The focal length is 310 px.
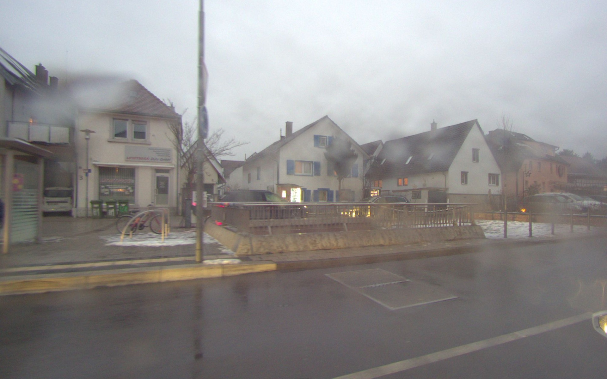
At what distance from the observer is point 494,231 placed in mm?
12167

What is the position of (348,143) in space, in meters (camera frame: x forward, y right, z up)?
(25.63, 3.55, 3.84)

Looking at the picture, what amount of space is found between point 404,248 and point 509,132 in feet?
53.0

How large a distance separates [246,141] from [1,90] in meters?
14.6

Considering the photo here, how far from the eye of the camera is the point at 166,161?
20571 millimetres

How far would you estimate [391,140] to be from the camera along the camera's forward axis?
44.1 m

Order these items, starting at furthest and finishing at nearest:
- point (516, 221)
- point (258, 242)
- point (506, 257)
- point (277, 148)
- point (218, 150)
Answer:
point (277, 148)
point (516, 221)
point (218, 150)
point (506, 257)
point (258, 242)

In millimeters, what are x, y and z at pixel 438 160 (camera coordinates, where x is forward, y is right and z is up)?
(32946, 14014, 3170)

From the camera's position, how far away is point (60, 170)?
79.8 ft

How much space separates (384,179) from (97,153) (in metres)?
31.2

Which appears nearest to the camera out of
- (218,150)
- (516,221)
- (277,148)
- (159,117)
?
(218,150)

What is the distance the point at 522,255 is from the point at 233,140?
35.8 feet

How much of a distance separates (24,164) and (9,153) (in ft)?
50.9

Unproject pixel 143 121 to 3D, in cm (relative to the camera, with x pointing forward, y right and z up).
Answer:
(2021, -1058, 439)

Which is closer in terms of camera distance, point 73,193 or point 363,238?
point 363,238

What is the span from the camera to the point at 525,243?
29.8 ft

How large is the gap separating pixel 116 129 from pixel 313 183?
16.0 m

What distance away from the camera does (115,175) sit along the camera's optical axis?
1974 cm

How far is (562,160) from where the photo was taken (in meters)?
49.9

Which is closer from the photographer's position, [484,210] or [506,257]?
[506,257]

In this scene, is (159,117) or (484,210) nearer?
(484,210)

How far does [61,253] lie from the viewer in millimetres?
6528

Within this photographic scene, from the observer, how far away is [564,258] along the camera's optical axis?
714 cm
